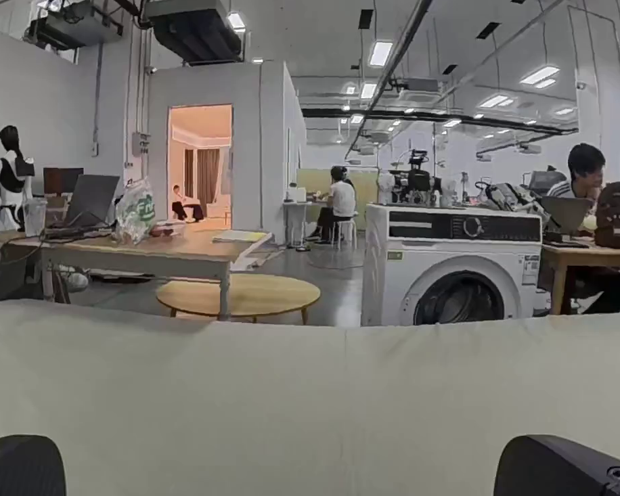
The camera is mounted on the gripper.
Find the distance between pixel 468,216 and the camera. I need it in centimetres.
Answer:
Around 123.3 centimetres.
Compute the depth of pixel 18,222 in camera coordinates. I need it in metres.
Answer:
Around 2.814 metres.
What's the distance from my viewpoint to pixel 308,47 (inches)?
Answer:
Around 288.2 inches.
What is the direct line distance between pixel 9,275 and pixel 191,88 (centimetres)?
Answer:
Around 550.8 centimetres.
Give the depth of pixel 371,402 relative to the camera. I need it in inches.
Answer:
Around 22.5 inches.
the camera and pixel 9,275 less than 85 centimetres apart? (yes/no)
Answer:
No.
